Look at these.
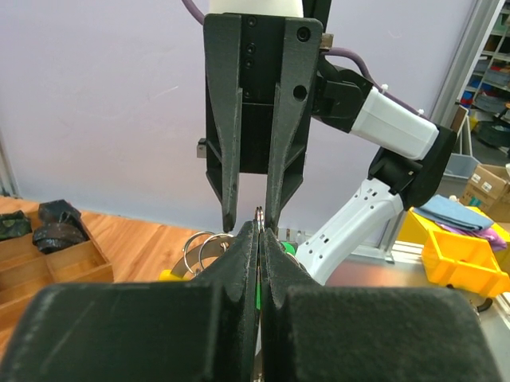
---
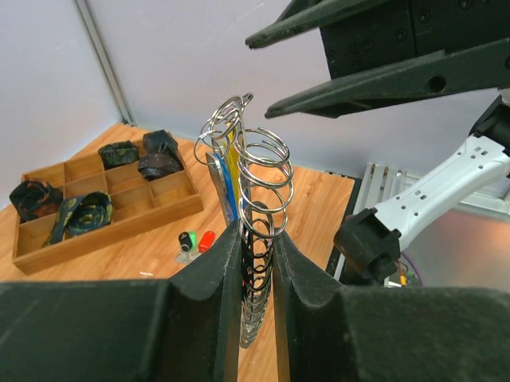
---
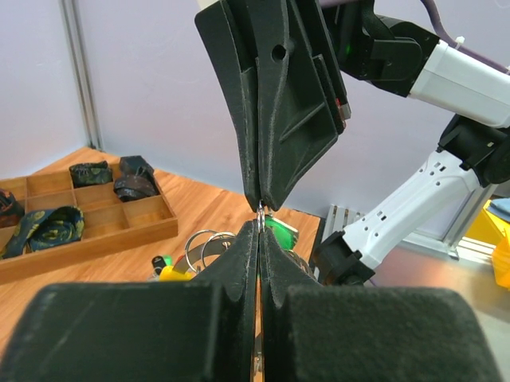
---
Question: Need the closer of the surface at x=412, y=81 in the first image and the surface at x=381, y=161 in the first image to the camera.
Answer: surface at x=381, y=161 in the first image

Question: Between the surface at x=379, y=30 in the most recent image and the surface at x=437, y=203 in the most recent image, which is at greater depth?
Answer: surface at x=437, y=203 in the most recent image

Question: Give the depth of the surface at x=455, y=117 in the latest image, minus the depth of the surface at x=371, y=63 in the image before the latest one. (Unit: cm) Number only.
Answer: 24.6

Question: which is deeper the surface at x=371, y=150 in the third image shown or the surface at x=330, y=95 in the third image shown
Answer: surface at x=371, y=150 in the third image shown

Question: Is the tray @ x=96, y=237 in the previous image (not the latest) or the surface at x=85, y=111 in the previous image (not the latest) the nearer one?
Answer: tray @ x=96, y=237 in the previous image (not the latest)

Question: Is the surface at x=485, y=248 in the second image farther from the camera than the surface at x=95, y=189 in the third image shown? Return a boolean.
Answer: False

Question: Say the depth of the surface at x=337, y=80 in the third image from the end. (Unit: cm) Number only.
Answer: 29.5

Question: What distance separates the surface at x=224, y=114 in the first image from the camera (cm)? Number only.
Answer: 17.2

